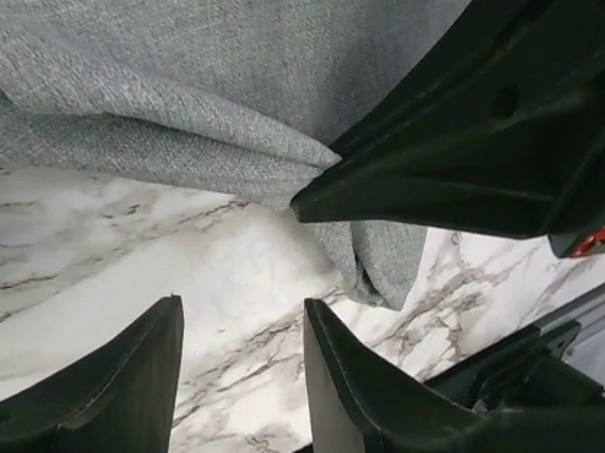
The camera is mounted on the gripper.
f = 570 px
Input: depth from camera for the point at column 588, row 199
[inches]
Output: Close to 6.3 inches.
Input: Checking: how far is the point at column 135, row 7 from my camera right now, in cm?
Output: Estimated at 14.5 centimetres.
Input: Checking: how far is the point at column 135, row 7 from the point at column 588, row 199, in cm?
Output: 13.2 centimetres or so.
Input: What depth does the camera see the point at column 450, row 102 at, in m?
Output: The camera is 0.153 metres from the point at column 450, row 102.
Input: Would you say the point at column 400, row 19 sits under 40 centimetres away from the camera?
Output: Yes
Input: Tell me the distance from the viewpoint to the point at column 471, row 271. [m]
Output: I'd say 0.379 metres.
